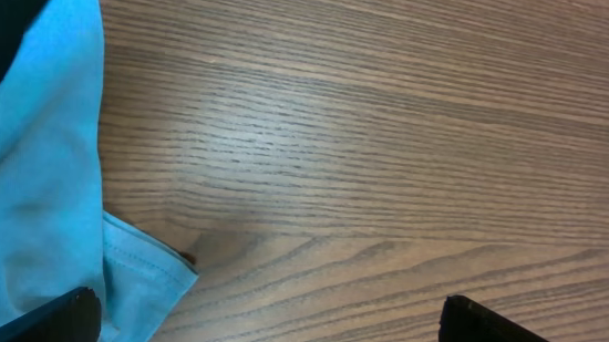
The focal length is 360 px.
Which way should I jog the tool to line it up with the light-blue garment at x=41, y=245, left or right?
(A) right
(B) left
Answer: B
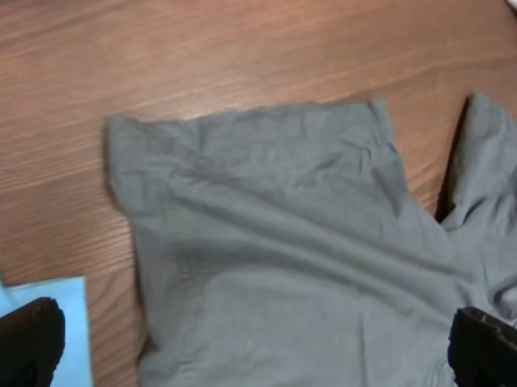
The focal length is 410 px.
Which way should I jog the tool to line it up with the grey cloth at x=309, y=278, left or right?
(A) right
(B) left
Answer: A
